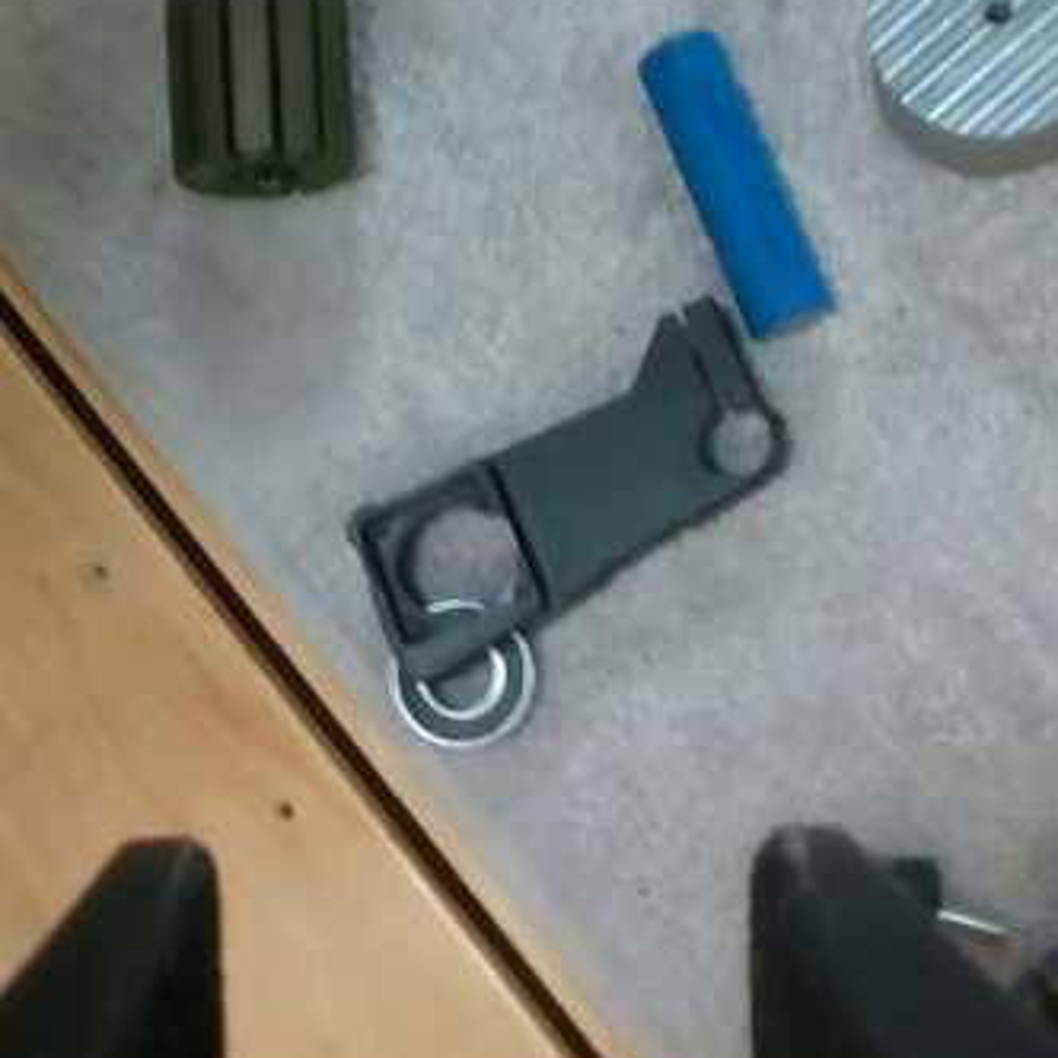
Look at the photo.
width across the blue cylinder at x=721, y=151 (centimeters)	1.7
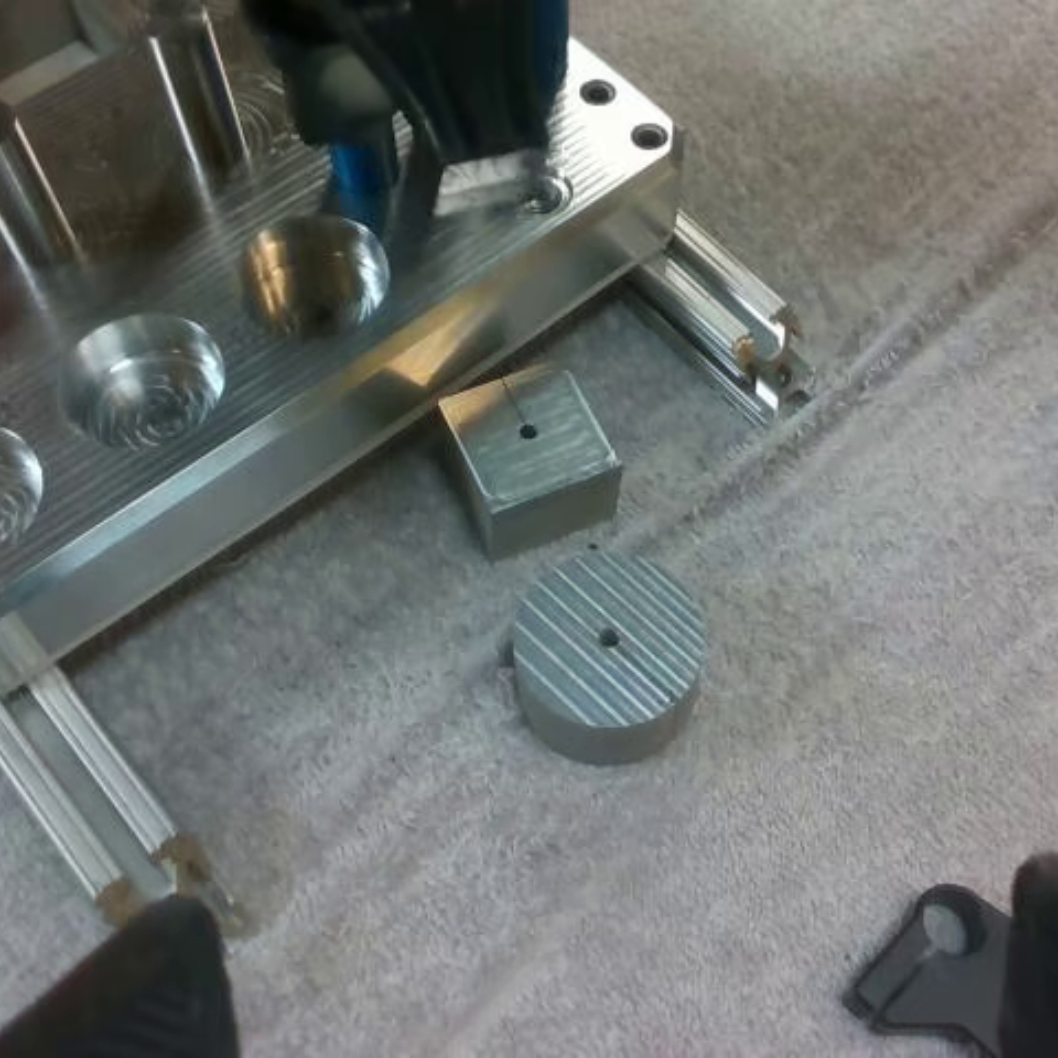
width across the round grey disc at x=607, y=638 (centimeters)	4.8
